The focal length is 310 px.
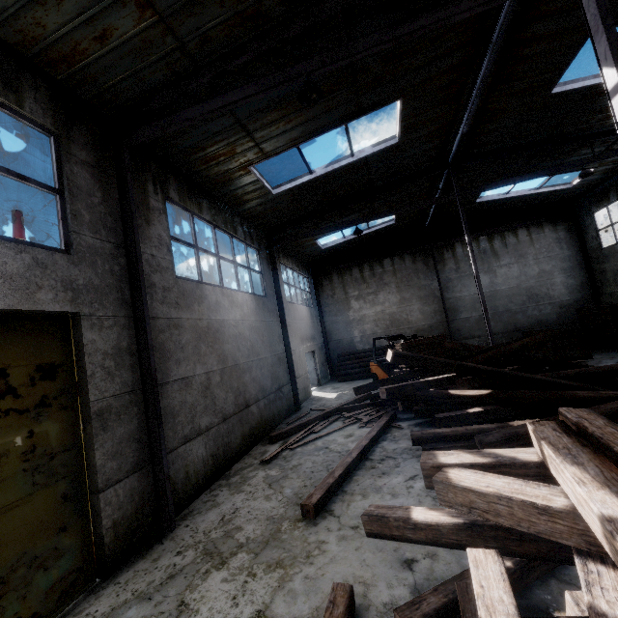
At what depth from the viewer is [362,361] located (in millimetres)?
18688

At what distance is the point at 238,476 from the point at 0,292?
5789mm

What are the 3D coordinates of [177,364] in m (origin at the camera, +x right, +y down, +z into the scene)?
(-2.85, 1.20, 6.68)

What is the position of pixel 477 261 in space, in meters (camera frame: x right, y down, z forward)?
(10.41, -2.95, 19.09)

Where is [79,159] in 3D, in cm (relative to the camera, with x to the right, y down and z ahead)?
(-395, -257, 533)

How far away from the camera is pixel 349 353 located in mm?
19297

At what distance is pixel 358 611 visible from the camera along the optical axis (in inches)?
127

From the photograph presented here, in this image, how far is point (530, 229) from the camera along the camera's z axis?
18.5 metres

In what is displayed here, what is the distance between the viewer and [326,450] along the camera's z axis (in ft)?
26.0

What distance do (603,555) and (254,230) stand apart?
41.0 ft

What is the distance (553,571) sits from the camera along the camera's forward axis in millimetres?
3283

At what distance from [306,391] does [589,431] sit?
1364 cm

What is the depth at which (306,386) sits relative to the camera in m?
15.4

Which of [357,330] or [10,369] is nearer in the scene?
[10,369]

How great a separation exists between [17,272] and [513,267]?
2177cm

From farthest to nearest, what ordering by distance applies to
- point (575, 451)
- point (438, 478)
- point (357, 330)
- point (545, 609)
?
point (357, 330), point (545, 609), point (438, 478), point (575, 451)

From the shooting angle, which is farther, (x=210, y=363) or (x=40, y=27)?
(x=210, y=363)

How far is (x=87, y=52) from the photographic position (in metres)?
4.95

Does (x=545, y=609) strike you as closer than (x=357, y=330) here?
Yes

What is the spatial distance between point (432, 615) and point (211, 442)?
5666 mm

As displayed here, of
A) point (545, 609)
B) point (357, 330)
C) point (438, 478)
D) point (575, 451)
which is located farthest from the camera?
point (357, 330)

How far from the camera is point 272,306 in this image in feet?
42.6

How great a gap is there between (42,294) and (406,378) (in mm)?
8741
